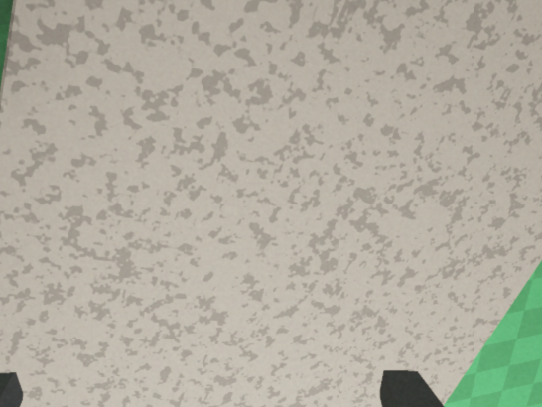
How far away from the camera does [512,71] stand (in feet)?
0.543

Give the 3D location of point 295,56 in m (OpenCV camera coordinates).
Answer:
(0.007, -0.042, 0.146)

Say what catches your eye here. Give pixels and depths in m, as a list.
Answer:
- box (261,194): 0.164 m

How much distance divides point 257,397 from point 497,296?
0.107 meters

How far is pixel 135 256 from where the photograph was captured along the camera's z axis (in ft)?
0.537

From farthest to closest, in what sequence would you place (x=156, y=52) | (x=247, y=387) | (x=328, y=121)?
1. (x=247, y=387)
2. (x=328, y=121)
3. (x=156, y=52)

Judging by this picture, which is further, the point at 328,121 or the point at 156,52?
the point at 328,121

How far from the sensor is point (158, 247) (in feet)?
0.539

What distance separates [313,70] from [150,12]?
4.8 cm

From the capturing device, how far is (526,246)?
0.672 feet

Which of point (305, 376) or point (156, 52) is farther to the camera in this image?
point (305, 376)

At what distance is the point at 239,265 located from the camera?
6.91 inches

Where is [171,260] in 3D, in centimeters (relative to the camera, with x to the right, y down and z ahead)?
(-3.3, 1.9, 16.8)

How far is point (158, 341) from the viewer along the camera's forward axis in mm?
183

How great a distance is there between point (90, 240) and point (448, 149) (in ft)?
0.392

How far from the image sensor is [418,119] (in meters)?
0.165

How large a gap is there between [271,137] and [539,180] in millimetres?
104

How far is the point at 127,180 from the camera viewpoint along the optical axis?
15.1cm
